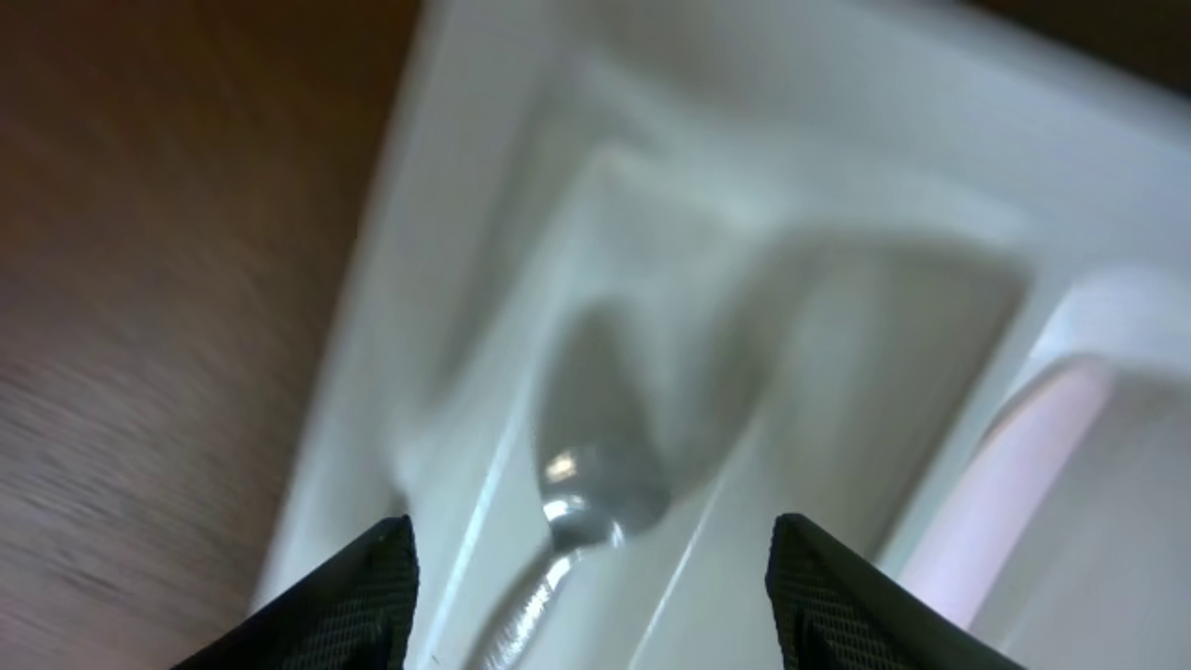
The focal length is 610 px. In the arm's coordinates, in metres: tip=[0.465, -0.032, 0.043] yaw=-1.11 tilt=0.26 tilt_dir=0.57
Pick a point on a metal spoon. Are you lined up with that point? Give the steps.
Metal spoon: pixel (602, 475)
Spot straight below the gripper: (600, 435)
Offset right in the image ≈ 0.000 m
Offset up in the image ≈ -0.011 m
Image right, in the arm's axes = (cos(yaw), sin(yaw)) = (cos(-1.11), sin(-1.11)) = (0.445, -0.896)
Image up, in the arm's axes = (-sin(yaw), cos(yaw)) = (0.896, 0.445)
Move = offset right × image right + offset up × image up = 0.000 × (0.445, -0.896) + (-0.011) × (0.896, 0.445) = (-0.010, -0.005) m
New position = tip + move = (0.465, -0.032) + (-0.010, -0.005) = (0.455, -0.037) m
Length of the move = √((-0.010)² + (-0.005)²) = 0.011 m
Lined up (within 0.02 m)? 0.011 < 0.02, so yes
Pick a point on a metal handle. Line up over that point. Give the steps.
Metal handle: pixel (514, 622)
Spot straight below the gripper: (600, 435)
Offset right in the image ≈ -0.022 m
Offset up in the image ≈ -0.054 m
Image right, in the arm's axes = (cos(yaw), sin(yaw)) = (cos(-1.11), sin(-1.11)) = (0.445, -0.896)
Image up, in the arm's axes = (-sin(yaw), cos(yaw)) = (0.896, 0.445)
Move = offset right × image right + offset up × image up = -0.022 × (0.445, -0.896) + (-0.054) × (0.896, 0.445) = (-0.058, -0.004) m
New position = tip + move = (0.465, -0.032) + (-0.058, -0.004) = (0.407, -0.036) m
Length of the move = √((-0.058)² + (-0.004)²) = 0.058 m
Already lined up (within 0.02 m)? 0.058 ≥ 0.02, so no
